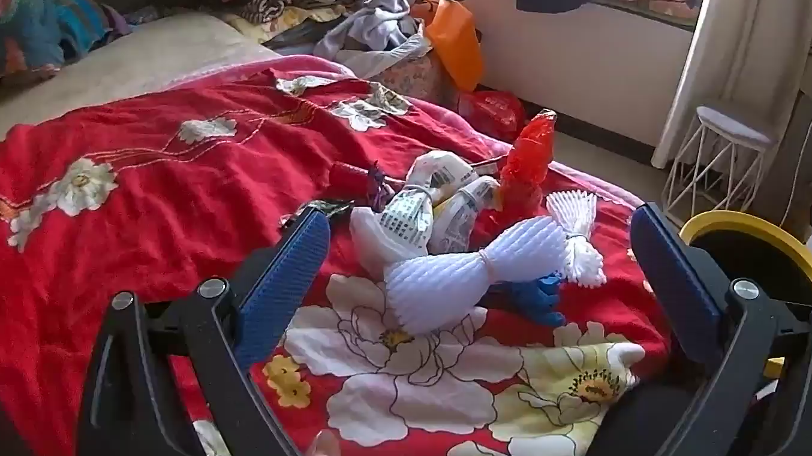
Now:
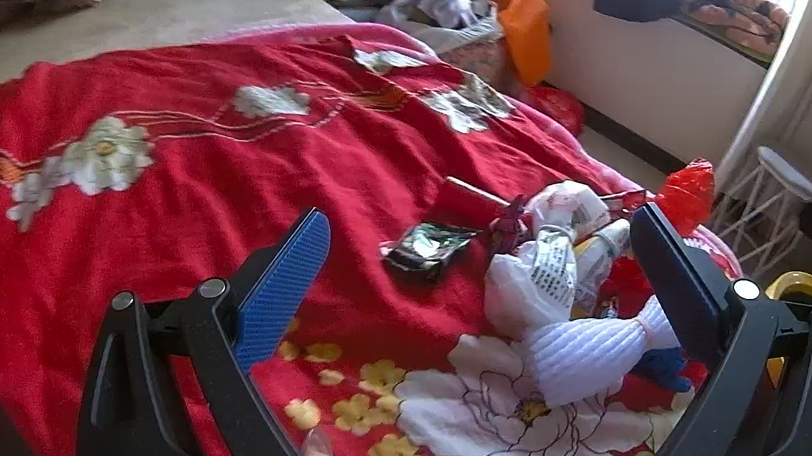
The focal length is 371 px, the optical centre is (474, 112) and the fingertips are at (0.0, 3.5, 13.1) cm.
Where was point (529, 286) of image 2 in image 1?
[378, 228]
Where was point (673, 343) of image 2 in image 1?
[529, 276]
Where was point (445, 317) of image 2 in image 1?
[327, 266]
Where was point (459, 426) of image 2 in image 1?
[332, 349]
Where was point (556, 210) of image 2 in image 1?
[417, 172]
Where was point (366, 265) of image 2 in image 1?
[266, 231]
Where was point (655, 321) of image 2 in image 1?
[496, 253]
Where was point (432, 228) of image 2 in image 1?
[323, 203]
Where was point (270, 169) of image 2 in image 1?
[203, 177]
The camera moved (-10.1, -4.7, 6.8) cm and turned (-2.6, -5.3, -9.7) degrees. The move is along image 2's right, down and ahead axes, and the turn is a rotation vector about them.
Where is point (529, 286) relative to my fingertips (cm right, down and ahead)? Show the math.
Same point in image 1: (378, 228)
Lens distortion: too large to triangulate
Depth ≈ 22.4 cm
Right of the camera ≈ 3.6 cm
Down from the camera ≈ 11.5 cm
Offset = (right, down, depth) - fingertips = (3.6, 11.5, 22.4) - (0.0, 3.5, 13.1) = (3.6, 8.0, 9.3) cm
Would closing now pinch that exact spot? no
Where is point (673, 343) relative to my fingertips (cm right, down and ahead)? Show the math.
Same point in image 1: (529, 276)
Lens distortion: too large to triangulate
Depth ≈ 20.5 cm
Right of the camera ≈ 14.8 cm
Down from the camera ≈ 17.2 cm
Offset = (right, down, depth) - fingertips = (14.8, 17.2, 20.5) - (0.0, 3.5, 13.1) = (14.8, 13.7, 7.4) cm
Would closing now pinch that exact spot? no
